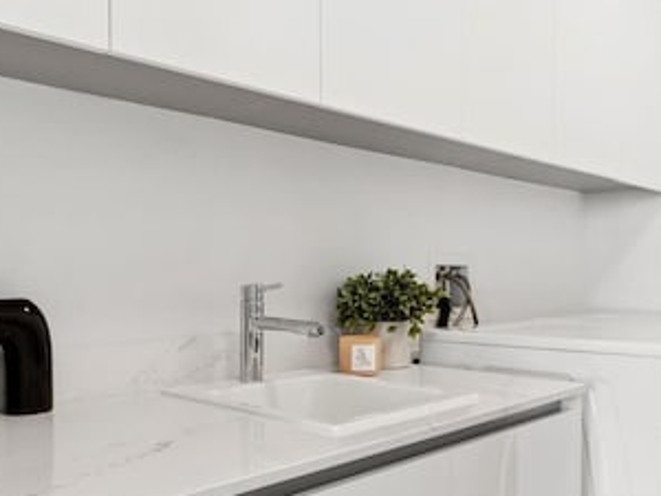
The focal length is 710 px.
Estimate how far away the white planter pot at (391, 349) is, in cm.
185.1
